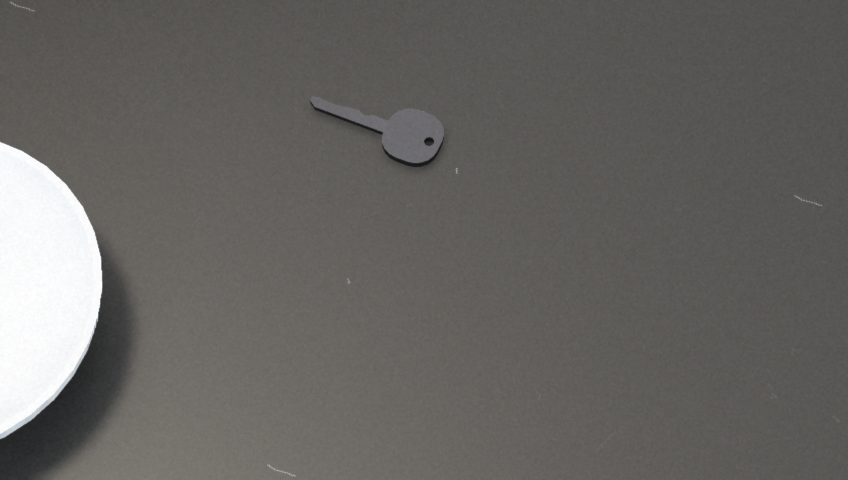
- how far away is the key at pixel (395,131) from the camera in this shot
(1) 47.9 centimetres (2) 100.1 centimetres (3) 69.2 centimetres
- 2
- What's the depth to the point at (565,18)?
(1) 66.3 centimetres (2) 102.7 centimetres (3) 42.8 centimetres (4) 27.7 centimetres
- 2
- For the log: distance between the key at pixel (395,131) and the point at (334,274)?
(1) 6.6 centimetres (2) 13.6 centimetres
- 1
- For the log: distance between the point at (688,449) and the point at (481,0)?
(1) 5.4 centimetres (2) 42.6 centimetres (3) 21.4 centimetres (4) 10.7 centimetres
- 3
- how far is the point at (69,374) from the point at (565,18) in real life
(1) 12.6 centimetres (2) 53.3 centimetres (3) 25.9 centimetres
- 3
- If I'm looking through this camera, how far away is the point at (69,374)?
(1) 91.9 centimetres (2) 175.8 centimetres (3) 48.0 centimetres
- 1
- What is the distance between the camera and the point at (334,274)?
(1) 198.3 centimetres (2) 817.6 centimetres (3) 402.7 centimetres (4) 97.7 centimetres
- 4
